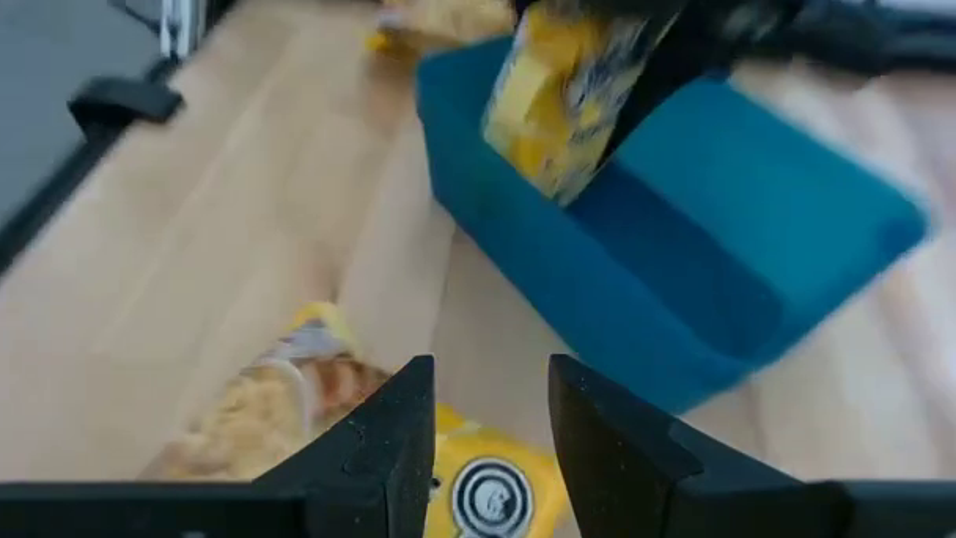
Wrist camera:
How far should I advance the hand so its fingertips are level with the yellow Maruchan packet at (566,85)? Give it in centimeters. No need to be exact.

11

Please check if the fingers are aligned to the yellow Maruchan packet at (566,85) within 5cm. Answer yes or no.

no

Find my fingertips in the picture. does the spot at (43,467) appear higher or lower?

lower

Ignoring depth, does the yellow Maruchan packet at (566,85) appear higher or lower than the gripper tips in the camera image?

higher

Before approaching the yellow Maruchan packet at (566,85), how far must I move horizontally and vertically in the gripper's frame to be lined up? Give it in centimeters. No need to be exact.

right by 3; up by 6

